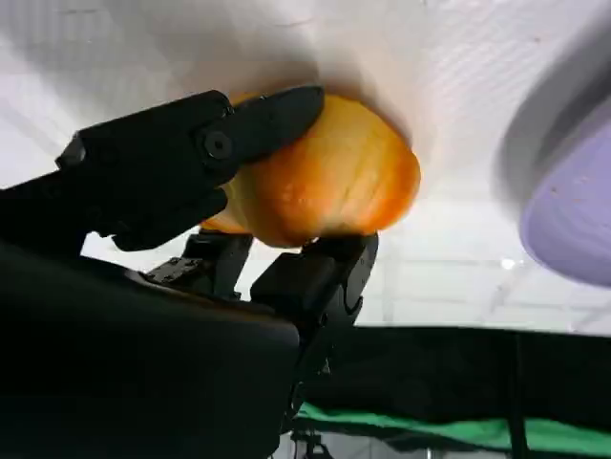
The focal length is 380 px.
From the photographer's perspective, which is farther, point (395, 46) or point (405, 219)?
point (405, 219)

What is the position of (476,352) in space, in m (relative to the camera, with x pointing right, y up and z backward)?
(0.320, -0.223, -0.695)

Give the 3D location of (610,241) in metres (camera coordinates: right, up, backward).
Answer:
(0.154, -0.004, -0.187)

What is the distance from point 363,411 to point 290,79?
0.686 metres

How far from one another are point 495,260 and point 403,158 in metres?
0.153

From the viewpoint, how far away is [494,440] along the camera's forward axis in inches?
27.79

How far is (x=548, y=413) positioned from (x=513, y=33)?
71.5cm

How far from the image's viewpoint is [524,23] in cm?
10.5

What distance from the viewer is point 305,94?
0.106 metres

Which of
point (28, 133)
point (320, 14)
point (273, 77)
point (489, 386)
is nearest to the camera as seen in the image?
point (320, 14)

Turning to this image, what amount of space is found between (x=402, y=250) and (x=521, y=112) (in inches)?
5.10

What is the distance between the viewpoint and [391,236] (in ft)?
0.767

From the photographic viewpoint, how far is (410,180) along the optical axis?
13.8cm

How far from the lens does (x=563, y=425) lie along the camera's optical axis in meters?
0.606

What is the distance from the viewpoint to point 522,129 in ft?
0.462

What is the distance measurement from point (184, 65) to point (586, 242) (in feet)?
0.668

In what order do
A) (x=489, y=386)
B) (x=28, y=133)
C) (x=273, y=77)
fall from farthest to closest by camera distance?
(x=489, y=386) → (x=28, y=133) → (x=273, y=77)

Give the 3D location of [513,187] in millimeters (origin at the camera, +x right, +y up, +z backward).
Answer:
(97, 21, -174)

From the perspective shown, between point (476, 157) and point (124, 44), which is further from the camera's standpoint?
point (476, 157)

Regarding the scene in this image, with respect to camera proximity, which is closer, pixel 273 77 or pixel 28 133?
pixel 273 77

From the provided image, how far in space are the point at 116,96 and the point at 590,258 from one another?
0.796 feet

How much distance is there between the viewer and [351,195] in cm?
12.1

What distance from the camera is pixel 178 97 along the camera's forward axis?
14.9cm
